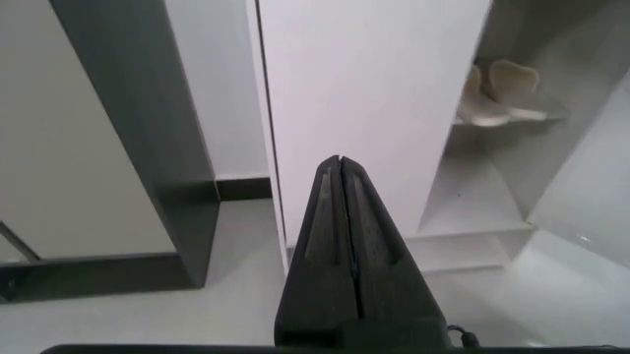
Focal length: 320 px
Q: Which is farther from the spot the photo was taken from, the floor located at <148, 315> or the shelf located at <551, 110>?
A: the floor
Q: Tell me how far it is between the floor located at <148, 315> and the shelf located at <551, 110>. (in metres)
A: about 0.83 m
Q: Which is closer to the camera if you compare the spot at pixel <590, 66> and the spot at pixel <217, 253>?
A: the spot at pixel <590, 66>
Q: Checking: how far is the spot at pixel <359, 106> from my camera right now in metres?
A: about 0.42 m
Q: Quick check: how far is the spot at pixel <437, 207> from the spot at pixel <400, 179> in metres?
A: about 0.20 m
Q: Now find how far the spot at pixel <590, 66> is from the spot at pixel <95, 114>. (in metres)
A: about 0.70 m
